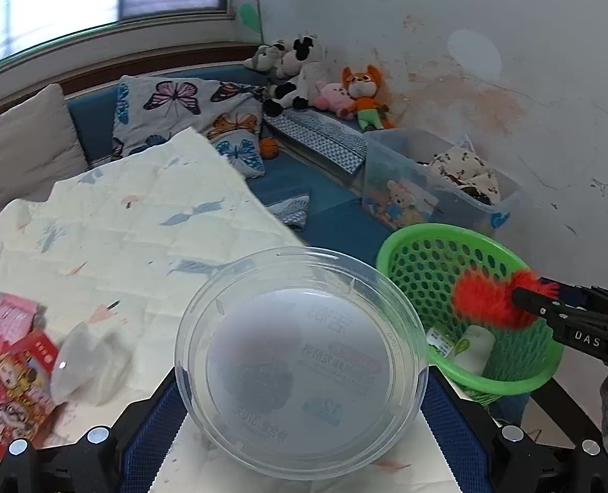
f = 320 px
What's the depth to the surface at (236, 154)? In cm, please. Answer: approx. 109.5 cm
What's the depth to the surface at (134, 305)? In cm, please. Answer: approx. 27.5 cm
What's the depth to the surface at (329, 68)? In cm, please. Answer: approx. 118.8 cm
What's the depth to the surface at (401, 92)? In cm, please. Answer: approx. 102.6 cm
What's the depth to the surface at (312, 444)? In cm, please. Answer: approx. 9.7 cm
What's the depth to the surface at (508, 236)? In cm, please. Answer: approx. 87.2 cm
